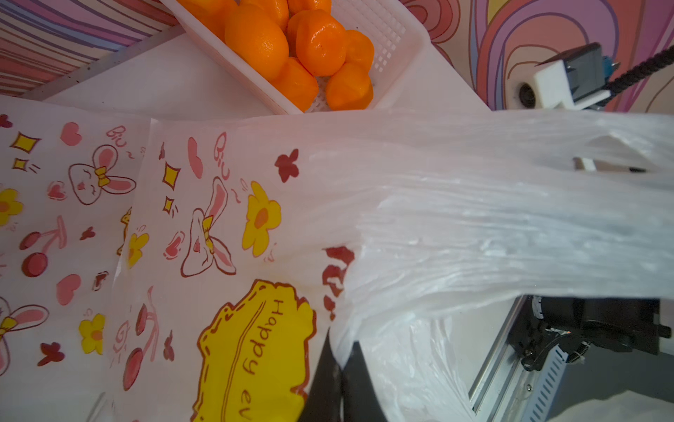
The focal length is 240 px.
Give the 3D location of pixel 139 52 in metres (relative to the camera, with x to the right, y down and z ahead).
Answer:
(-0.315, -0.228, 0.371)

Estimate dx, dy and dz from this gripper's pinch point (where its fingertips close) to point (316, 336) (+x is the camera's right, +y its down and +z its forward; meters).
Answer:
(-0.010, 0.005, 0.013)

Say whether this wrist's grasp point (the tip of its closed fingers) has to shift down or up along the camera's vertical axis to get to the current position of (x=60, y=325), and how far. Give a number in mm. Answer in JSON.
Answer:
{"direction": "down", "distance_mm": 72}

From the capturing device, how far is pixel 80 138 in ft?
0.968

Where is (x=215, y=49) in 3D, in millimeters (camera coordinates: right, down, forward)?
(-148, -178, 283)

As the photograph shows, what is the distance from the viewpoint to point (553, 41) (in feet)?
1.412

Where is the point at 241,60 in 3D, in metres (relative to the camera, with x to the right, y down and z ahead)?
(-0.116, -0.164, 0.281)

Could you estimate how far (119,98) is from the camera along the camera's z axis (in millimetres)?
337

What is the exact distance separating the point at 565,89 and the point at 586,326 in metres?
0.365

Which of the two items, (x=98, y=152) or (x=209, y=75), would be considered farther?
(x=209, y=75)

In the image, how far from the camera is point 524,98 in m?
0.191

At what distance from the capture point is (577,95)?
0.546ft

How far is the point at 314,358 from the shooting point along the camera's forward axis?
108 mm

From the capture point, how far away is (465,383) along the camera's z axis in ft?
1.202

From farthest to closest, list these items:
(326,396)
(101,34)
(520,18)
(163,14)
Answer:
(520,18) > (163,14) > (101,34) > (326,396)

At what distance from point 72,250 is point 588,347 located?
32.00 inches

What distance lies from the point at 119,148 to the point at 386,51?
0.435 metres

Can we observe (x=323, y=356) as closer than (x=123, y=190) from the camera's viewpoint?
Yes

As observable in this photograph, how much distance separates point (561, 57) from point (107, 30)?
0.545 m

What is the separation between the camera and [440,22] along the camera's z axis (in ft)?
1.797

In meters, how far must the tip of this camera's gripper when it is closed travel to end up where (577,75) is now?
0.225

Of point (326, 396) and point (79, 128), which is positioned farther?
point (79, 128)

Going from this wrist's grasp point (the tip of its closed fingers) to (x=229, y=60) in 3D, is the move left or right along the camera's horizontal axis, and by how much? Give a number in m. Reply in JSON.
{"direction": "left", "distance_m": 0.130}

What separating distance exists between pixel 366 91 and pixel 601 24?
1.302 feet

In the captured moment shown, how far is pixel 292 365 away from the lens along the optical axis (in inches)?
4.49

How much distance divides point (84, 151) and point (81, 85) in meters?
0.106

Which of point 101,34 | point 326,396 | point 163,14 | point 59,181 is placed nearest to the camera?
point 326,396
